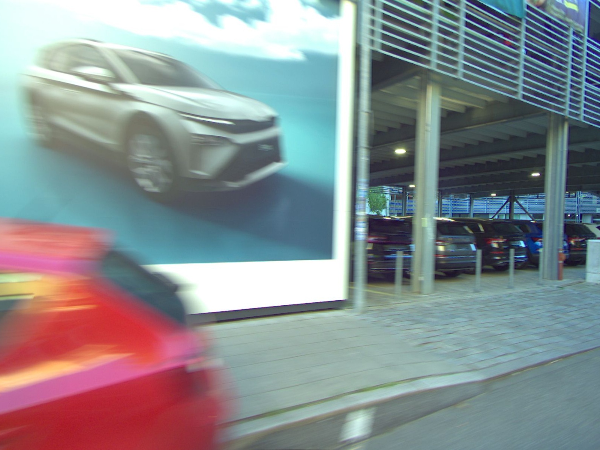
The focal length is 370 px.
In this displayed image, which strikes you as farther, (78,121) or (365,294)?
(365,294)

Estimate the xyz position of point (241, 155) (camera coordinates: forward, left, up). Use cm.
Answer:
(511, 81, 93)

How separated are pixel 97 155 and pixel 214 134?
1431 mm

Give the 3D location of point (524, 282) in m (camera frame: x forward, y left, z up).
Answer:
(9.21, -5.58, -1.38)

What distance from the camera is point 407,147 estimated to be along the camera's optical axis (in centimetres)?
2023

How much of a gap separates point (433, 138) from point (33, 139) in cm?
687

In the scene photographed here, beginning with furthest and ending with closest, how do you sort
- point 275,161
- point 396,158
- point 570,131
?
point 396,158
point 570,131
point 275,161

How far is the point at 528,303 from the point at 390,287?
2601 mm

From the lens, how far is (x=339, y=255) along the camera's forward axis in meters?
5.96

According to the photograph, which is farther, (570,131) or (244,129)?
(570,131)

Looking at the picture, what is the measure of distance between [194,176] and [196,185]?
123mm

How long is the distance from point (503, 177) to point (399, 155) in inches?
411

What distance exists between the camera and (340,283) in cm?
596

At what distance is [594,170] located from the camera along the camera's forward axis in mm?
22728

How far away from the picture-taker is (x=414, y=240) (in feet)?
26.2

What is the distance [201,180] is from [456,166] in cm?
2367

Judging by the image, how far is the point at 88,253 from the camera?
5.38 ft

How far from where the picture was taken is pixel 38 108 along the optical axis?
3.93 m

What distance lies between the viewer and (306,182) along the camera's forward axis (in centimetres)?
572

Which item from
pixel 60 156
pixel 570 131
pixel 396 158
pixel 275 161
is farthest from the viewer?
pixel 396 158

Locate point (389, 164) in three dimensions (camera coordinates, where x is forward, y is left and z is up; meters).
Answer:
(23.27, -5.62, 3.64)

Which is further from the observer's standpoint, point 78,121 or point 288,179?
point 288,179

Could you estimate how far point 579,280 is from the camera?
9.91m
